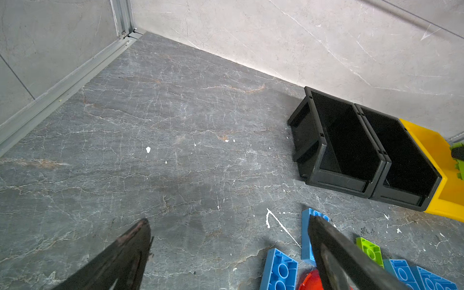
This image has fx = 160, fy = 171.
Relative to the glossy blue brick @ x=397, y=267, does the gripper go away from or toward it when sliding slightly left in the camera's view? away from
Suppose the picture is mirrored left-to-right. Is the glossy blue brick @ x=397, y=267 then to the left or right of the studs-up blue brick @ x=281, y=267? left
